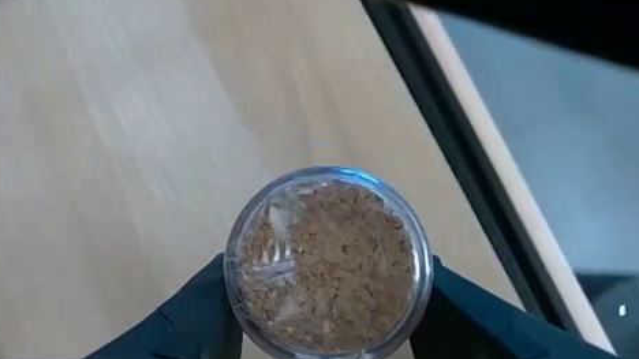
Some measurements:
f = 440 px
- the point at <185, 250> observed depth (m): 0.170
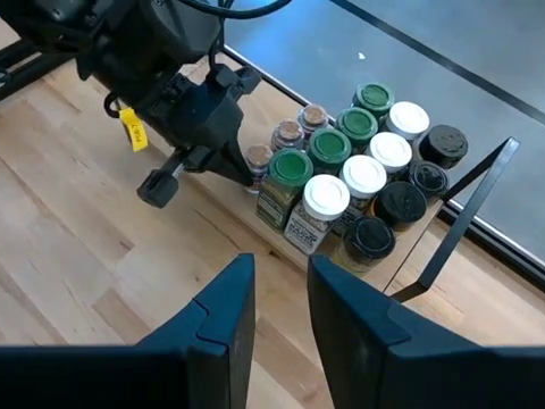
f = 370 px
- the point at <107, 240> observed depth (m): 0.467
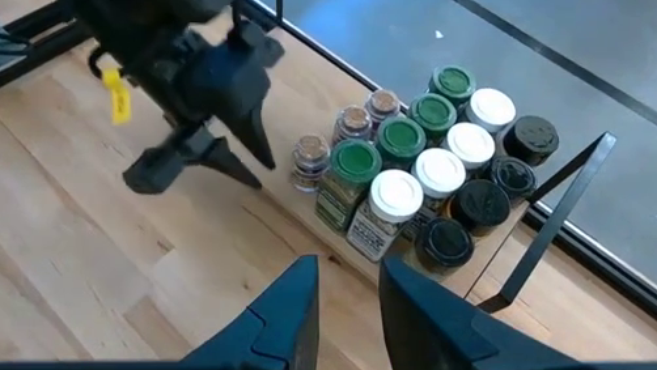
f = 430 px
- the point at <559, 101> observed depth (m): 1.746
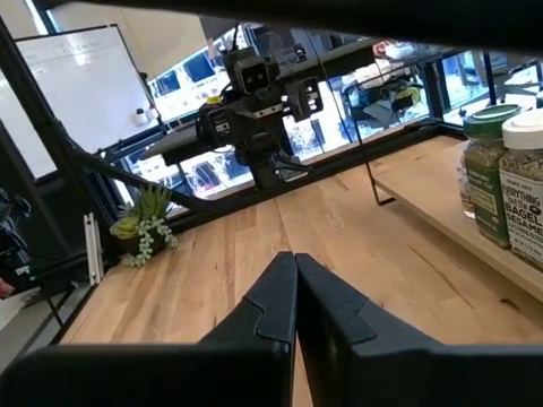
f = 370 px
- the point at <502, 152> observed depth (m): 0.265
